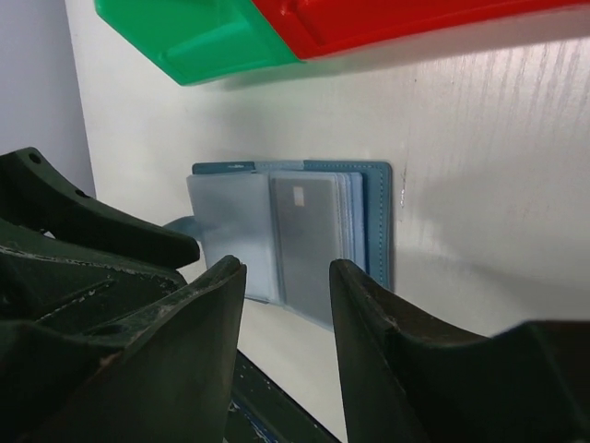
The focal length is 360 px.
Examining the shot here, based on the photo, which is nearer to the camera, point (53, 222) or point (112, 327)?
point (112, 327)

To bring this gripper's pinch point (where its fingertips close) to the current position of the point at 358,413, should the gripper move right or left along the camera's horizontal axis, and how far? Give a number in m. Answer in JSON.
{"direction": "right", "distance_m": 0.019}

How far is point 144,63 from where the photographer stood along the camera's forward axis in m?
0.361

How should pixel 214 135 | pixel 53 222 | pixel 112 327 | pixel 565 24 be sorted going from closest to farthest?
pixel 112 327, pixel 565 24, pixel 53 222, pixel 214 135

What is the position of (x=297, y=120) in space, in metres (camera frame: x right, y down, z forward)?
(0.003, -0.058, 0.215)

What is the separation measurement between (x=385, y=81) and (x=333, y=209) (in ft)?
0.225

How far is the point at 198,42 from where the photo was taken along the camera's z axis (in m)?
0.196

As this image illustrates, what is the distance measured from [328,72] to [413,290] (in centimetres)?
12.0

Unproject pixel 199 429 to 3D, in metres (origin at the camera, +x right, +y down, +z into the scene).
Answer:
(-0.021, 0.048, 0.082)

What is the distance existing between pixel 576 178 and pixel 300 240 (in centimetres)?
13.8

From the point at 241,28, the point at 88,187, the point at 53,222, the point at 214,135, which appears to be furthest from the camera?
the point at 88,187

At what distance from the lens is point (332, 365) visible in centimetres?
23.8

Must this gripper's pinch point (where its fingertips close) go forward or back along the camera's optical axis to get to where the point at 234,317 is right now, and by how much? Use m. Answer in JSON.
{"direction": "back", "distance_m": 0.026}

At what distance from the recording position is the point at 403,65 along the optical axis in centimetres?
15.9

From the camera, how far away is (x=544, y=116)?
124mm

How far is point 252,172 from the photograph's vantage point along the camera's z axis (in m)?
0.245

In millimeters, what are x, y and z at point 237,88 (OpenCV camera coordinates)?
(-39, -91, 253)

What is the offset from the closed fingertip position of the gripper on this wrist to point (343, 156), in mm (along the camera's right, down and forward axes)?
(30, -52, 46)

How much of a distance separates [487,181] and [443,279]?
4.9cm

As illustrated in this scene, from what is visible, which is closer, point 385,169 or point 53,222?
point 385,169

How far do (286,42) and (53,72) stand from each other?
0.602 meters

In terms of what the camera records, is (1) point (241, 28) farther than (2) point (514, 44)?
Yes

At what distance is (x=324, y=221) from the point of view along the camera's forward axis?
202 millimetres

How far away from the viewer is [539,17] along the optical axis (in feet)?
0.394

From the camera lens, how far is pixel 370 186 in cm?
18.1

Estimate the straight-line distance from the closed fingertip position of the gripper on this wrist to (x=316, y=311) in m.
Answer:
0.084

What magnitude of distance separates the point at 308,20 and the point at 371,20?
0.026 metres
